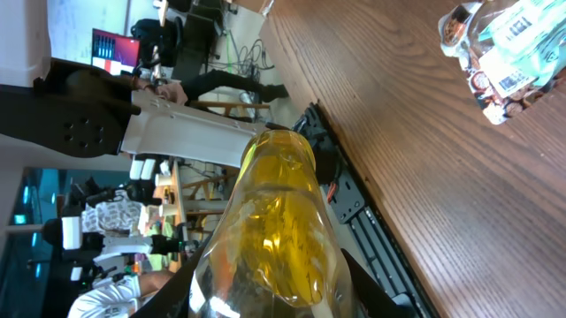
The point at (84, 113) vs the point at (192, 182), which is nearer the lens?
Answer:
the point at (84, 113)
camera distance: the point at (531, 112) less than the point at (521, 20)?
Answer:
no
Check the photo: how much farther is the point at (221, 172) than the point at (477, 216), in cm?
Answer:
about 280.4 centimeters
